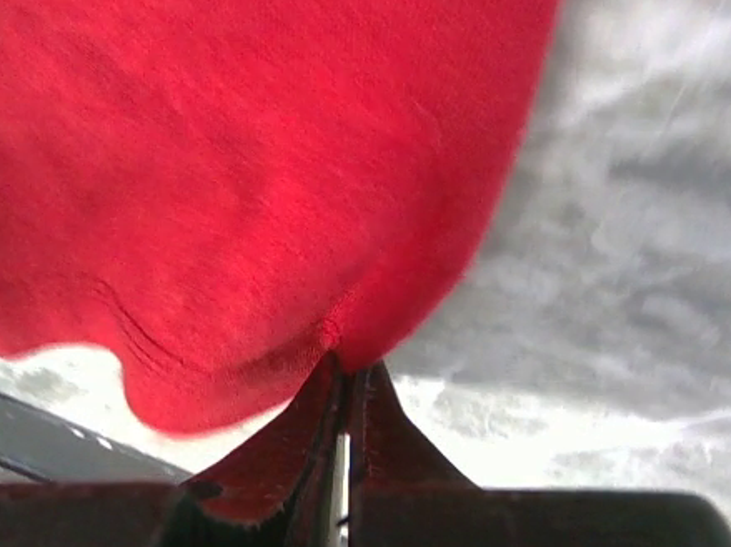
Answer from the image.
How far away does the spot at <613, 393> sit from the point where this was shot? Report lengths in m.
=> Around 0.135 metres.
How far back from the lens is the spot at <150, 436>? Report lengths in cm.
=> Around 23.6 centimetres.
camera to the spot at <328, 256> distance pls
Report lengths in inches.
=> Around 4.9 inches.
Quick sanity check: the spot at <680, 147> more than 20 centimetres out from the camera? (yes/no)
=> No.
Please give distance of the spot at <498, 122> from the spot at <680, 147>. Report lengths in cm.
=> Around 2.5 centimetres.
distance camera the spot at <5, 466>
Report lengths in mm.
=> Around 298 millimetres.
